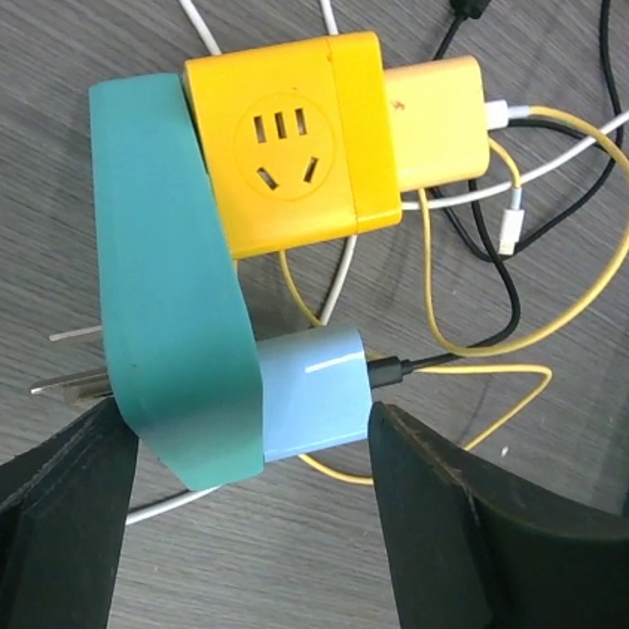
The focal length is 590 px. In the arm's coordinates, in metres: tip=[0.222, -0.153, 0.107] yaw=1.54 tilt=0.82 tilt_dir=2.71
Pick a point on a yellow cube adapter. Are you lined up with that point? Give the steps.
Yellow cube adapter: at (301, 122)
Where the gripper would land, going straight down: (251, 421)
Error right in the image ≈ 0.026 m
Error up in the image ≈ 0.082 m
Image right, in the arm's axes = (cos(yaw), sin(yaw)) = (cos(1.54), sin(1.54)) = (0.031, 1.000)
Image up, in the arm's axes = (-sin(yaw), cos(yaw)) = (-1.000, 0.031)
Move = error right * image right + error up * image up = 0.026 * (0.031, 1.000) + 0.082 * (-1.000, 0.031) = (-0.081, 0.029) m
New position = tip + move = (0.222, -0.153) + (-0.081, 0.029) = (0.141, -0.124) m
Length of the move = sqrt((-0.081)^2 + 0.029^2) = 0.086 m
Lined up (within 0.02 m)? 0.086 >= 0.02, so no
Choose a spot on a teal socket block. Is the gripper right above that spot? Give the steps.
Teal socket block: at (182, 360)
Where the gripper would land, going straight down: (251, 421)
Error right in the image ≈ -0.024 m
Error up in the image ≈ 0.020 m
Image right, in the arm's axes = (cos(yaw), sin(yaw)) = (cos(1.54), sin(1.54)) = (0.031, 1.000)
Image up, in the arm's axes = (-sin(yaw), cos(yaw)) = (-1.000, 0.031)
Move = error right * image right + error up * image up = -0.024 * (0.031, 1.000) + 0.020 * (-1.000, 0.031) = (-0.021, -0.023) m
New position = tip + move = (0.222, -0.153) + (-0.021, -0.023) = (0.201, -0.176) m
Length of the move = sqrt((-0.021)^2 + (-0.023)^2) = 0.031 m
Lined up (within 0.02 m)? 0.031 >= 0.02, so no
